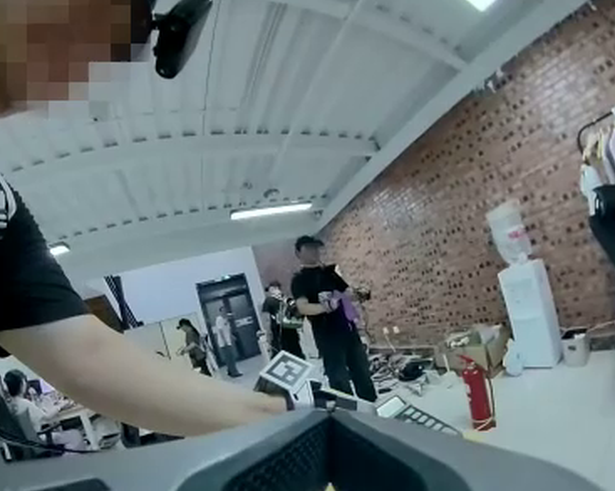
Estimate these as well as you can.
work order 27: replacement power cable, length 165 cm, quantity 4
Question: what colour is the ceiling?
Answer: white or pale grey

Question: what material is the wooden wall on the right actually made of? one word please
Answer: brick

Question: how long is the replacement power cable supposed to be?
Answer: 165 cm

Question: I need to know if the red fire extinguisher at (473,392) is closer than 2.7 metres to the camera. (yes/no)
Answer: Yes.

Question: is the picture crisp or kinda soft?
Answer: it's kinda soft and grainy, with fine details smeared.

